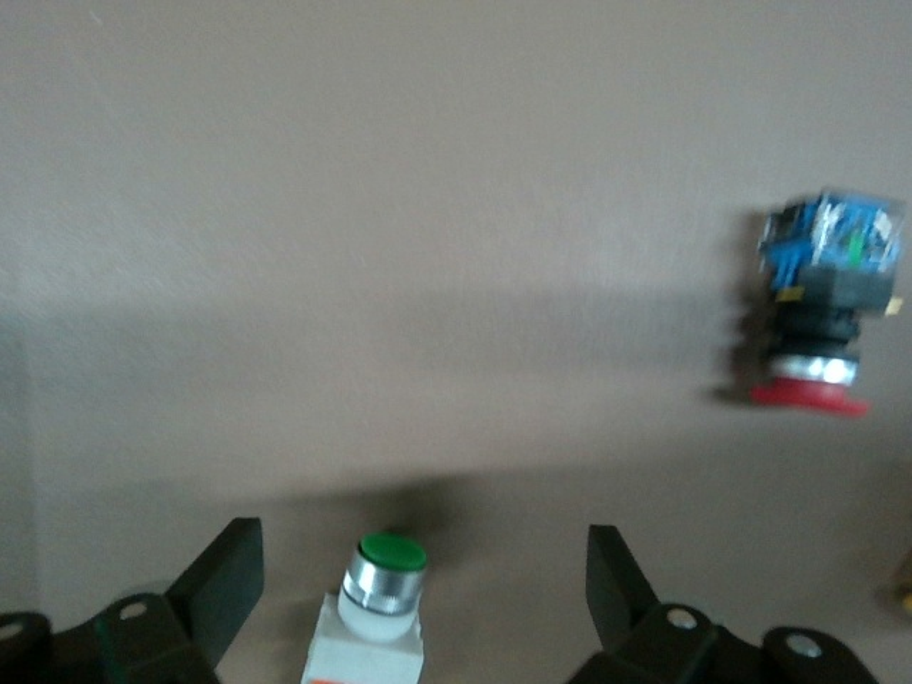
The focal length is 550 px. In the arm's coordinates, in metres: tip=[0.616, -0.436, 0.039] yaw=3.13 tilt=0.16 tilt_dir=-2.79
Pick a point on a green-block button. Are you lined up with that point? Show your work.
Green-block button: at (391, 552)
Spot straight below the gripper: (416, 511)
Error right in the picture ≈ -0.010 m
Error up in the picture ≈ -0.008 m
Picture right, in the arm's axes = (cos(yaw), sin(yaw)) = (cos(3.13), sin(3.13)) = (-1.000, 0.012)
Picture up, in the arm's axes = (-sin(yaw), cos(yaw)) = (-0.012, -1.000)
Move = error right * picture right + error up * picture up = -0.010 * (-1.000, 0.012) + (-0.008) * (-0.012, -1.000) = (0.010, 0.008) m
New position = tip + move = (0.616, -0.436) + (0.010, 0.008) = (0.626, -0.428) m
Length of the move = sqrt(0.010^2 + 0.008^2) = 0.013 m
Lined up (within 0.02 m)? 0.013 < 0.02, so yes
